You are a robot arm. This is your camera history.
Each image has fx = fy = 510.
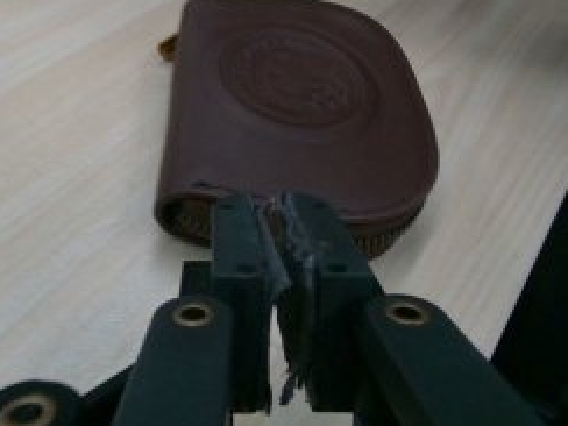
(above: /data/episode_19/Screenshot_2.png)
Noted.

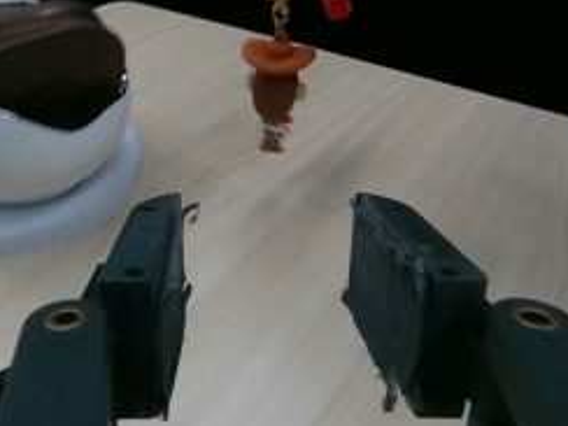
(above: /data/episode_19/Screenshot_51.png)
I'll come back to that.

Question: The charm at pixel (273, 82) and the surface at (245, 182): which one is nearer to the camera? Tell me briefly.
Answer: Going with the charm at pixel (273, 82).

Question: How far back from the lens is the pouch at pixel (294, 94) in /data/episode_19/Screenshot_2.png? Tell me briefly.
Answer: Looks like 16.4 centimeters.

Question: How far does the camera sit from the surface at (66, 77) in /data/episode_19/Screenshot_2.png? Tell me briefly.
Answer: The surface at (66, 77) in /data/episode_19/Screenshot_2.png sits about 19.1 centimeters away.

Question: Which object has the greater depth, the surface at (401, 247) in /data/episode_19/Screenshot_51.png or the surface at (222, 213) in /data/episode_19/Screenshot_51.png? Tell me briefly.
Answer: The surface at (222, 213) in /data/episode_19/Screenshot_51.png is farther.

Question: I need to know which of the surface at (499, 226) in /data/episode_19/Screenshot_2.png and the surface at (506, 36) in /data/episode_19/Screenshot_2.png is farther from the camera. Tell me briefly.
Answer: The surface at (506, 36) in /data/episode_19/Screenshot_2.png.

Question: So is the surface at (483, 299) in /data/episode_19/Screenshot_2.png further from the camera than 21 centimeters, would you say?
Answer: no

